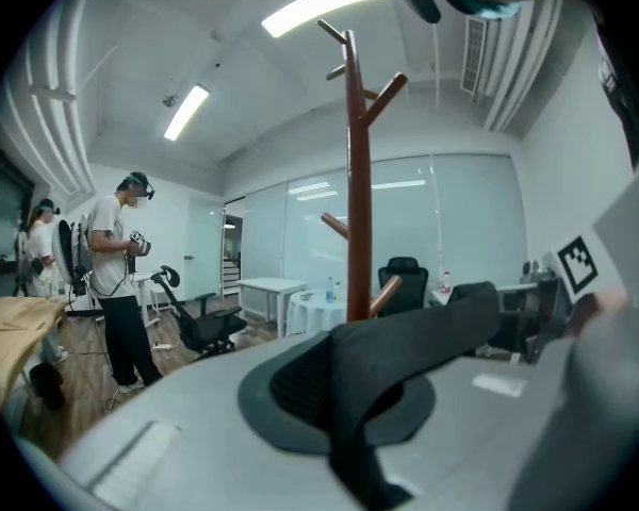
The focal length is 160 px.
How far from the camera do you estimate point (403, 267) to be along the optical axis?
1.583 meters

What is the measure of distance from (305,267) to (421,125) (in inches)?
105.70

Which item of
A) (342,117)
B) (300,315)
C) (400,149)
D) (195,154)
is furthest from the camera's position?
(195,154)

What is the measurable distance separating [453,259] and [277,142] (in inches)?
141.89

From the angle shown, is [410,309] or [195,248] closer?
[410,309]

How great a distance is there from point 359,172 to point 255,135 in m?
3.622

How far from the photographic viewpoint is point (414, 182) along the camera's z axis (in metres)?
1.712

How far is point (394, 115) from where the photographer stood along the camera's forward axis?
5.840 ft

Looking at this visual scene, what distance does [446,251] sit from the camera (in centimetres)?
153.7

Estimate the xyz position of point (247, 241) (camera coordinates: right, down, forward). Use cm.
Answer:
(-144.9, -28.8, 310.2)

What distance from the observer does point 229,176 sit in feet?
11.889

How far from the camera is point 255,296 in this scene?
296.3 centimetres

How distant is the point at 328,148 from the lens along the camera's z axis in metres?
2.288

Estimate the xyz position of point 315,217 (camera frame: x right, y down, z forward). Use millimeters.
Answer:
(-57, -562, 2346)

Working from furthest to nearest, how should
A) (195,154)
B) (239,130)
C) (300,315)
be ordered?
(195,154) > (239,130) > (300,315)

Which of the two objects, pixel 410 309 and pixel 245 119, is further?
pixel 245 119

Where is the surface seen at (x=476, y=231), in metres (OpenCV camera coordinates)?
(1.789, -0.275, 1.366)

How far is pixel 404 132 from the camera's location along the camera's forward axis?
5.697 ft

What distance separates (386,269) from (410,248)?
421 mm

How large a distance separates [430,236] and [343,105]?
2588mm

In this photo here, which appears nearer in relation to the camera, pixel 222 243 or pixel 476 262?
pixel 476 262

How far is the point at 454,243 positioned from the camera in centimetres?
149.7

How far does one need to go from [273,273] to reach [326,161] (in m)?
2.036
